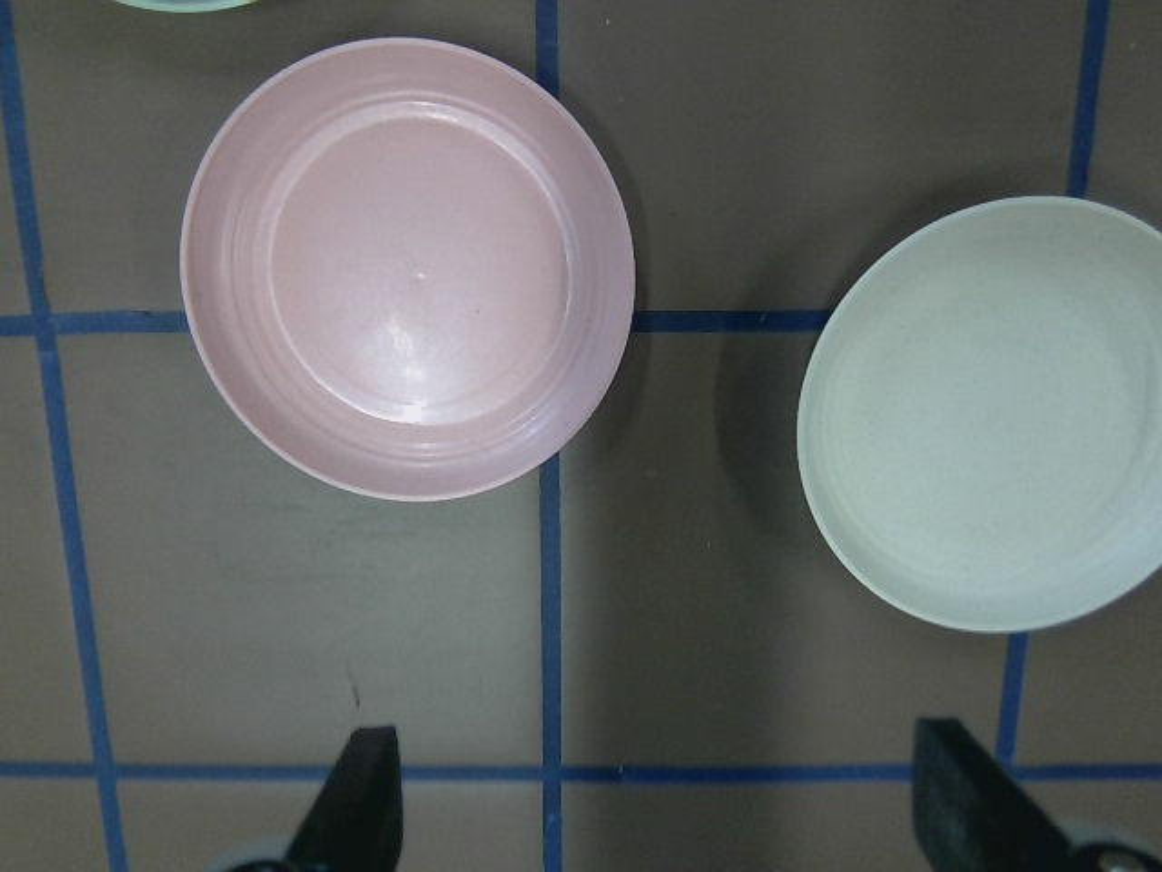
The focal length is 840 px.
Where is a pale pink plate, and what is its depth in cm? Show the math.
Pixel: (409, 249)
Endpoints: (407, 40), (407, 498)
Span in pixels = 498 - 40 = 458 px
Physical span ≈ 20.3 cm
Distance = focal length · physical span / span in pixels = 840 · 20.3 / 458 = 37.2 cm
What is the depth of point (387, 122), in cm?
37.6
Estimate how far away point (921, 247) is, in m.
0.369
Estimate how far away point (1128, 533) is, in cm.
40.7
